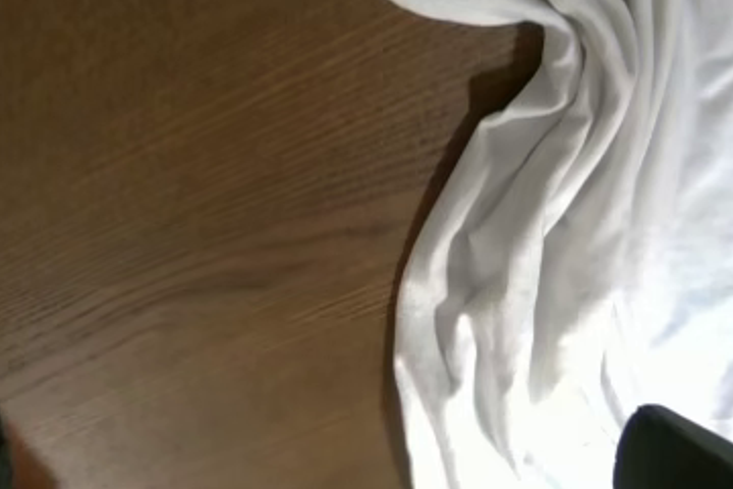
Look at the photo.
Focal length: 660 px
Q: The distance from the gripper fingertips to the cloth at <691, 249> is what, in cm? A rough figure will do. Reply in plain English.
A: The Euclidean distance from the gripper fingertips to the cloth at <691, 249> is 21 centimeters.
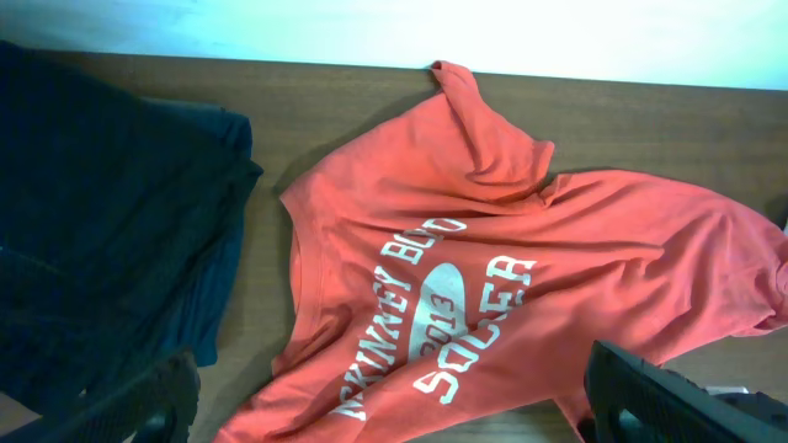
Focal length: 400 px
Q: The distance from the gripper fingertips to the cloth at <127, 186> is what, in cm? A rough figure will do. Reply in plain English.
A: The Euclidean distance from the gripper fingertips to the cloth at <127, 186> is 34 centimeters.
